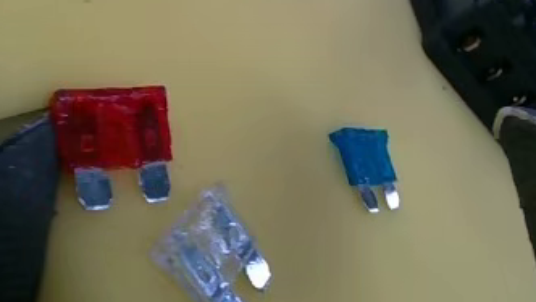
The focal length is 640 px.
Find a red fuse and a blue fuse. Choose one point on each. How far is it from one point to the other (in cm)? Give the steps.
Red fuse: pixel (105, 128), depth ≈ 10.1 cm
Blue fuse: pixel (360, 146), depth ≈ 15.8 cm
Gap in the image plane ≈ 5.3 cm
Depth gap = 15.8 − 10.1 = 5.7 cm
Total distance = √(gap in the image plane² + depth gap²) = √(5.3² + 5.7²) = 7.8 cm
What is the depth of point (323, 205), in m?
0.14
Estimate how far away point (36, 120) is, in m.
0.09
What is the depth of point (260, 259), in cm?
11.6
